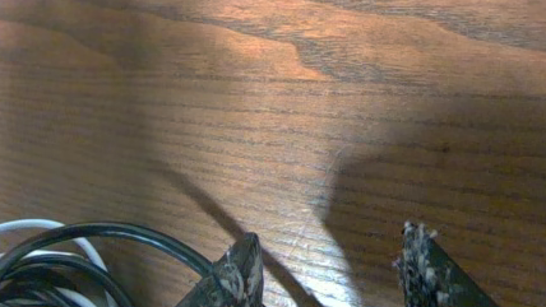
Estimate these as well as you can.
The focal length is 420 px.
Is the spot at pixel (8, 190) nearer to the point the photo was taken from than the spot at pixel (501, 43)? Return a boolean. False
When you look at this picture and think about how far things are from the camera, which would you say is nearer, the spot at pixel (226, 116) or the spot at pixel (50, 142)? It's the spot at pixel (226, 116).
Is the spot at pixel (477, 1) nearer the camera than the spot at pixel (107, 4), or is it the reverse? I'd say the spot at pixel (477, 1).
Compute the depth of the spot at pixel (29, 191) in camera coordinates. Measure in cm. That's 18.8 cm.
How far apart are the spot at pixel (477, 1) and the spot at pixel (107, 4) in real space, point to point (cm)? 14.3 cm
